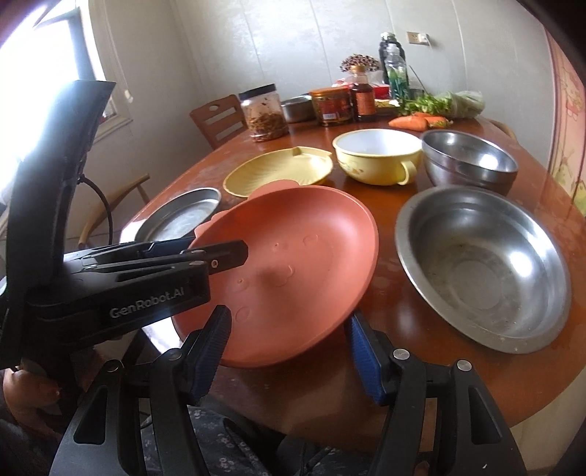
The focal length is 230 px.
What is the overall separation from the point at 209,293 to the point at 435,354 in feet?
0.439

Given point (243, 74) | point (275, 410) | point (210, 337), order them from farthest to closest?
1. point (243, 74)
2. point (275, 410)
3. point (210, 337)

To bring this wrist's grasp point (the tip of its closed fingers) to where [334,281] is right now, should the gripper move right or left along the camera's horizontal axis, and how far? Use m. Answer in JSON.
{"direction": "right", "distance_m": 0.028}

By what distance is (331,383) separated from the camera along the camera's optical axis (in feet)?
0.373

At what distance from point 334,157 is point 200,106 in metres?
1.418

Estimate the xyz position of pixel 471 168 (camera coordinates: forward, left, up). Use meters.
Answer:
(0.140, -0.160, 0.072)

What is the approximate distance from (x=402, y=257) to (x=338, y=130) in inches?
17.33

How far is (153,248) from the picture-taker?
0.500ft

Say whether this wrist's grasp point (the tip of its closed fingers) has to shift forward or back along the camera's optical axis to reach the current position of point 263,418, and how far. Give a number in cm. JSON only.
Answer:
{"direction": "back", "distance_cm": 2.4}

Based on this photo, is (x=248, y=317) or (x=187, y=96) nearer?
(x=248, y=317)

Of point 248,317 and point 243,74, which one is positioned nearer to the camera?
point 248,317

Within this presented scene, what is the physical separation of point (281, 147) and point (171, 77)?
1.228m

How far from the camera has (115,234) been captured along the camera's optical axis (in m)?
0.838

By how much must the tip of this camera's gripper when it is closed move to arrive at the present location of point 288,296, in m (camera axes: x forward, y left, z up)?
(0.021, 0.001, 0.006)

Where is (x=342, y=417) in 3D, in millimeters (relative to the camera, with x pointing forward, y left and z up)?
(97, -29, -92)

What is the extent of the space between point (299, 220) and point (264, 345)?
4.13 inches

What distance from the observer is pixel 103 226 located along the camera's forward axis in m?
0.775

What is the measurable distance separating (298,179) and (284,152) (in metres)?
0.075

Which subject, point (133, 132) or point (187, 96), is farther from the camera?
point (187, 96)

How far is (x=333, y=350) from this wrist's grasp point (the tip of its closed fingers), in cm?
3.7

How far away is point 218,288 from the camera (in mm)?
165

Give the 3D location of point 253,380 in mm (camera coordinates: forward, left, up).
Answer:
(125, 23, -82)

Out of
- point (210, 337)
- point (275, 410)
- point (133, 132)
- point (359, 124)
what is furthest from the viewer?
point (133, 132)

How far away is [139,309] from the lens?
0.070 m

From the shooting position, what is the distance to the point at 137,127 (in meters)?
0.868

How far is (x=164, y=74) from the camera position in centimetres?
89.9

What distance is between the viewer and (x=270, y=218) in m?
0.194
